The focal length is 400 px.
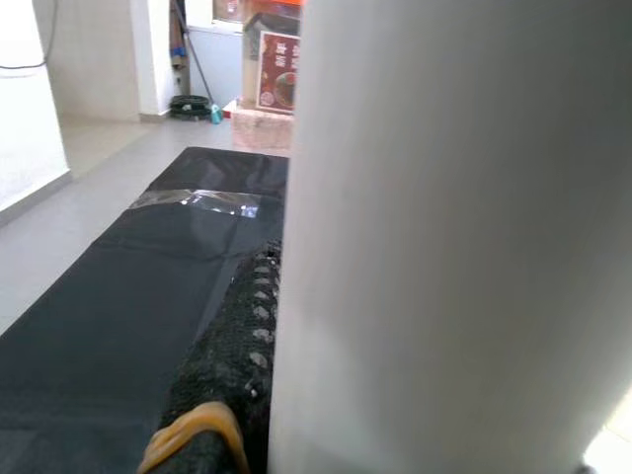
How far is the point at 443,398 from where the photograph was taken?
6.2 centimetres

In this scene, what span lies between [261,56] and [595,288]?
1.042 m

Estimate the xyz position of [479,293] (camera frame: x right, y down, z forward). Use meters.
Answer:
(0.022, 0.008, 0.054)

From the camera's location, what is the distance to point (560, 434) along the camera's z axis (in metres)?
0.063

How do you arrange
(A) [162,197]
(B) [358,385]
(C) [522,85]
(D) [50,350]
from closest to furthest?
(C) [522,85] < (B) [358,385] < (D) [50,350] < (A) [162,197]

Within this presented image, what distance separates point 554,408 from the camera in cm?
6.1

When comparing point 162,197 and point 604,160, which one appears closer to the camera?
point 604,160

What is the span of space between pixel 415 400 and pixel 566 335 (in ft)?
0.079

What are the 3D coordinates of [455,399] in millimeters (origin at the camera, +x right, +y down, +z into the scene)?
(21, 26, 62)

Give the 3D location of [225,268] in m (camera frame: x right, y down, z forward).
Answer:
(-0.098, 0.036, 0.409)

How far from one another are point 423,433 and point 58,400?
0.933ft

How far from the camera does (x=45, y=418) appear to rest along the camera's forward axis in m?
0.249

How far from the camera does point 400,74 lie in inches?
1.92

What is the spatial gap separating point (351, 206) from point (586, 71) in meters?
0.030

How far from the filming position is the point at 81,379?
277 millimetres

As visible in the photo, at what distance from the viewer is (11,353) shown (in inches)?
11.41

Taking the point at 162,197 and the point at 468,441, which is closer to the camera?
the point at 468,441

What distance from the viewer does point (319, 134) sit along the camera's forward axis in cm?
5.3

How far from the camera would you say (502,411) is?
62 mm

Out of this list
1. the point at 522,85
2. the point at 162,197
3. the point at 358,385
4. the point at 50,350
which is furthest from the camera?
the point at 162,197

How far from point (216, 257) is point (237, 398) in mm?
373

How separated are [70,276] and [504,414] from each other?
0.409 meters
